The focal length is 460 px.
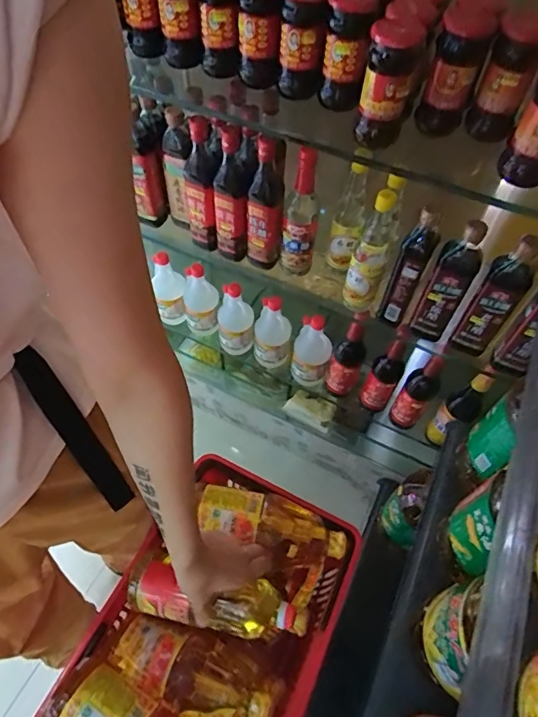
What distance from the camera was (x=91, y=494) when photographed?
553 mm

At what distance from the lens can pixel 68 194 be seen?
25.6cm

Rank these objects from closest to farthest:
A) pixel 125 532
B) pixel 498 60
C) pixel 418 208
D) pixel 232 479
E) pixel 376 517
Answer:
pixel 498 60 < pixel 125 532 < pixel 418 208 < pixel 232 479 < pixel 376 517

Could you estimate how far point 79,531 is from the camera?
1.943 feet

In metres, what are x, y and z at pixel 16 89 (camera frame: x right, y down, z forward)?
(-0.111, -0.119, 0.201)

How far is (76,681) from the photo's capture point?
63.1cm

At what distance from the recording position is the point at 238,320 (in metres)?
1.125

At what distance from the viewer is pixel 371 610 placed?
1.189 meters

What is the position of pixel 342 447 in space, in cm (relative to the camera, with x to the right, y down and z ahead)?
(21.6, 26.2, 134.4)

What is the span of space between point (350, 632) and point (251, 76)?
1273mm

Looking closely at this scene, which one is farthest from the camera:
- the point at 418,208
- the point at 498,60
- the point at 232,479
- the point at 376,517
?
the point at 376,517

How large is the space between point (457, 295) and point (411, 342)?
0.167 m

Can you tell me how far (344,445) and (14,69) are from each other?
1241 mm

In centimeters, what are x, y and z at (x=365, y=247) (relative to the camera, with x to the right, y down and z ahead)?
(16.9, -19.4, 79.9)

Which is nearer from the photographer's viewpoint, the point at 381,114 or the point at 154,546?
the point at 381,114

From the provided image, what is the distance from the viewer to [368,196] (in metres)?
0.796

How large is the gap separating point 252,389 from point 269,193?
0.658 meters

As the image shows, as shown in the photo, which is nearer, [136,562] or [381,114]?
[381,114]

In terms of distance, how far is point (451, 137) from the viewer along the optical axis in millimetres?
639

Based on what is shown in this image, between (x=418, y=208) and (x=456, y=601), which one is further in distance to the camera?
(x=418, y=208)

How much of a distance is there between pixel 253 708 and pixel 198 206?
0.825 m

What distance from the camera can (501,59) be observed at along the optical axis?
1.883 ft

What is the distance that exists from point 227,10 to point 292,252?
390 mm
